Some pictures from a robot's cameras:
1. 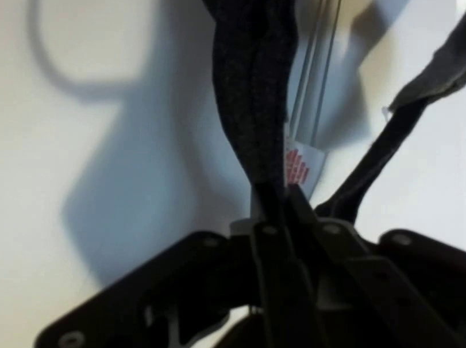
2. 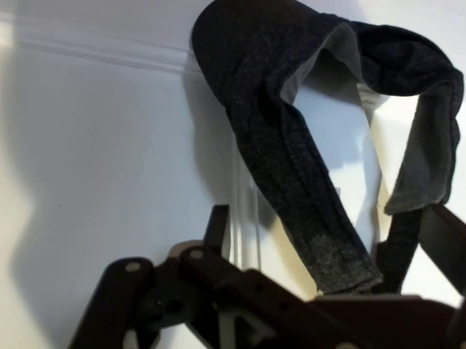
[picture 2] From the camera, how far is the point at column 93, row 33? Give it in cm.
28.6 centimeters

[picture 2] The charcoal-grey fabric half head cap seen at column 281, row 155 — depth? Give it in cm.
18.4 centimeters

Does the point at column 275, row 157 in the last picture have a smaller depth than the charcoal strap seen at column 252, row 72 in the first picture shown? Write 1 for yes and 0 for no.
0

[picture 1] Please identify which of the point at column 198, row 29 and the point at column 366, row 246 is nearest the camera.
the point at column 366, row 246

